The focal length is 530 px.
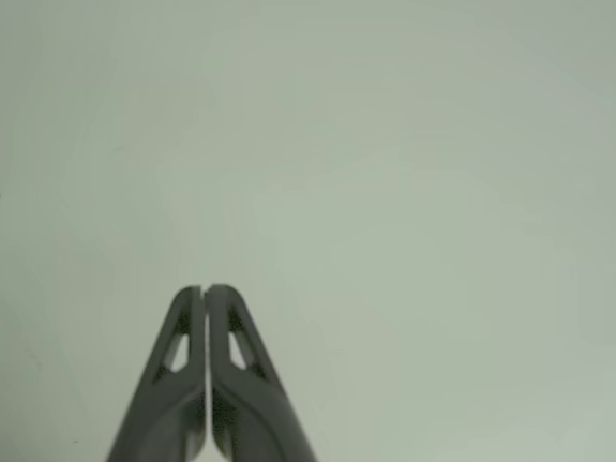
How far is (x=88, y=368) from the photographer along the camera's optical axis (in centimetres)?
81.1

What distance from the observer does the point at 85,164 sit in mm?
674

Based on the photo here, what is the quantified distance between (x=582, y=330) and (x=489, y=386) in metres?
0.164

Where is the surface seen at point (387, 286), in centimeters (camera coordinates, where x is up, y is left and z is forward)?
(-8.5, -11.5, 82.6)

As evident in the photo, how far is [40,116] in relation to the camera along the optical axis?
63.8cm

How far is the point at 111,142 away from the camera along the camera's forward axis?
66.8 cm

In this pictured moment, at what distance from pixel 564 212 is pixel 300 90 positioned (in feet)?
1.357

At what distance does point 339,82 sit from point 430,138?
145mm

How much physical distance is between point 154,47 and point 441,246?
1.592 feet

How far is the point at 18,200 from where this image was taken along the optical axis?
2.222 ft

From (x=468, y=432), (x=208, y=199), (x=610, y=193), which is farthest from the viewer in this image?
(x=468, y=432)

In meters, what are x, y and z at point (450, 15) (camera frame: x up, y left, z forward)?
(0.256, -0.164, 0.681)

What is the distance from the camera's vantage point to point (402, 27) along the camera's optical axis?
26.59 inches

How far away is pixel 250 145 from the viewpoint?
0.702 metres

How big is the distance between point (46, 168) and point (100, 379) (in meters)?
0.374

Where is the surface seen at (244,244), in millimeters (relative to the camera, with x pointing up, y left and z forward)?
(-20, 92, 761)

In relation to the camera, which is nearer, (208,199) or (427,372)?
(208,199)

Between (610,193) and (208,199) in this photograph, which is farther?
(610,193)

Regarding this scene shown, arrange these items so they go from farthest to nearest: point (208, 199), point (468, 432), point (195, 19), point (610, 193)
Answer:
1. point (468, 432)
2. point (610, 193)
3. point (208, 199)
4. point (195, 19)

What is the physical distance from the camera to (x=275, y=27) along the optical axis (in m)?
0.649

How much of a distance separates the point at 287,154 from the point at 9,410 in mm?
656

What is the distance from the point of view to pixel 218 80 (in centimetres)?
66.2

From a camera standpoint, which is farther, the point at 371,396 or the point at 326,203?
the point at 371,396
